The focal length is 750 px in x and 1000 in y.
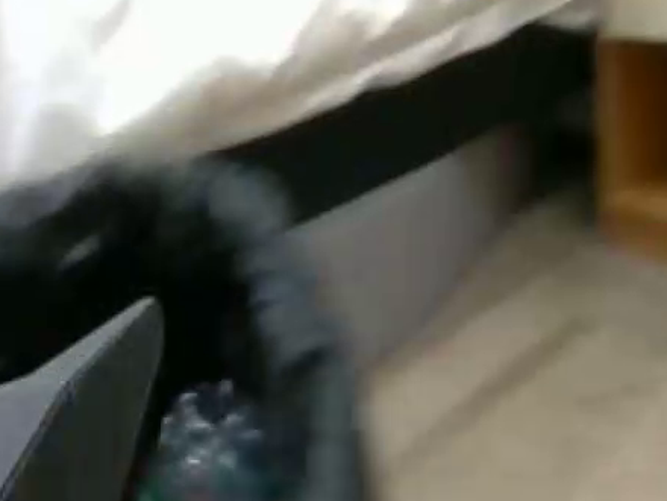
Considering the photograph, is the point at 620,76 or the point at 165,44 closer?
the point at 165,44

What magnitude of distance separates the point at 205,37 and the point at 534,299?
0.612m

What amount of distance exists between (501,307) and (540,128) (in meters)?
0.427

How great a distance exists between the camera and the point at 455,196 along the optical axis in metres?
1.149

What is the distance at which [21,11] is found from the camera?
2.128ft

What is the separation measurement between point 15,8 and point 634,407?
2.403 ft

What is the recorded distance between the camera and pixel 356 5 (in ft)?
2.794

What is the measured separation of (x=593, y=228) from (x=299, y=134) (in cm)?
64.3

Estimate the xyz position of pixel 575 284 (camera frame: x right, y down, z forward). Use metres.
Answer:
(0.381, 0.040, 1.144)

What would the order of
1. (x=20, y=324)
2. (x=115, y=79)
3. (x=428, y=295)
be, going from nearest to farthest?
(x=20, y=324)
(x=115, y=79)
(x=428, y=295)

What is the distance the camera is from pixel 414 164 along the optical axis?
105.6 centimetres

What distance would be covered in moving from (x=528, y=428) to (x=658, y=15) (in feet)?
1.689

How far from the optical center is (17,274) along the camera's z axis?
365 mm

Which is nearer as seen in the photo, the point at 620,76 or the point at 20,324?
the point at 20,324

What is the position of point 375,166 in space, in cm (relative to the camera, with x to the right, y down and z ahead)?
(5.8, -8.5, 100.0)

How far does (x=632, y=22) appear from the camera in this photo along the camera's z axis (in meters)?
1.089

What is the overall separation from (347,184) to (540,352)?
31.5 centimetres

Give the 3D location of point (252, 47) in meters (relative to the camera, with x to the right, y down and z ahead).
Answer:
(-0.081, -0.156, 0.772)

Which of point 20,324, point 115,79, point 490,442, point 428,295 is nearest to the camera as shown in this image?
point 20,324

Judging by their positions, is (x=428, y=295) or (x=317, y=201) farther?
(x=428, y=295)

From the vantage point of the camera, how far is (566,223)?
1.317 meters

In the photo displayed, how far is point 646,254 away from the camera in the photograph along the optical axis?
118.1 centimetres

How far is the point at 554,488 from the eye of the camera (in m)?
0.793
